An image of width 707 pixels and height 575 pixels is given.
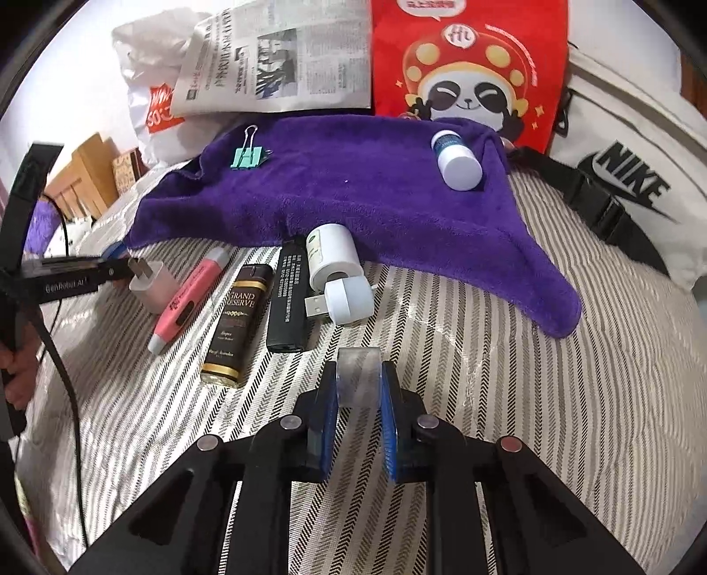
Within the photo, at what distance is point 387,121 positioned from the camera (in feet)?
0.882

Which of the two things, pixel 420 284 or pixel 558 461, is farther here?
pixel 420 284

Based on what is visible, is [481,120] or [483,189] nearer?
[483,189]

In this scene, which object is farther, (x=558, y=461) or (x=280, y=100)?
(x=280, y=100)

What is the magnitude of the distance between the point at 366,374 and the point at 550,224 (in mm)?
215

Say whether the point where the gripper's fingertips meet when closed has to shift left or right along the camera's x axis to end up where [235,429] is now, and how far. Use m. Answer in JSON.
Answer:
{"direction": "left", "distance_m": 0.061}

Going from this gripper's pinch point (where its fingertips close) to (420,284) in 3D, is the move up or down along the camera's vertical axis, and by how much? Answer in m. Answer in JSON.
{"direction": "up", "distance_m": 0.046}

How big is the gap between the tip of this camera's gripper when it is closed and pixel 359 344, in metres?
0.017

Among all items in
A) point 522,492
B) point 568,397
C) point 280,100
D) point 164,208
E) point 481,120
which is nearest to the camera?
point 522,492

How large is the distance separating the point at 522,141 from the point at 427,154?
0.129 m

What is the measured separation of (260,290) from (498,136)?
277 millimetres

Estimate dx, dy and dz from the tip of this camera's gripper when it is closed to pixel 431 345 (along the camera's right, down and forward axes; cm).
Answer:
(3.6, -1.4, 0.6)

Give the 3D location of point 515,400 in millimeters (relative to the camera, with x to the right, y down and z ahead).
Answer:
(77, 49, 113)

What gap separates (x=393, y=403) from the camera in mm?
85

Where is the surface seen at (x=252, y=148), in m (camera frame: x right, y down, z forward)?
(-0.124, -0.177, 0.263)

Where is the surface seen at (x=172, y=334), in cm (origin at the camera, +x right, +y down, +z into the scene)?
(-11.7, 2.1, 14.1)

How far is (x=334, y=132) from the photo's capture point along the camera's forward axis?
28.9cm

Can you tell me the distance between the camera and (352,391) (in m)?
0.115

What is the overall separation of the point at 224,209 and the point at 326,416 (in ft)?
0.529

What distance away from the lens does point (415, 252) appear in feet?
0.510

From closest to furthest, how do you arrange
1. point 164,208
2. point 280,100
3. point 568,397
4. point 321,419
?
point 321,419 → point 568,397 → point 164,208 → point 280,100

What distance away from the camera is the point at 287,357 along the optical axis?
0.445ft

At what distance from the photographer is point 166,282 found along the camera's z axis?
149 millimetres

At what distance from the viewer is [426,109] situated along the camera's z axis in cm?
25.6

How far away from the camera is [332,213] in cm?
15.3

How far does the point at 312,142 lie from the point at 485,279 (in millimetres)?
269

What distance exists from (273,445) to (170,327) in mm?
123
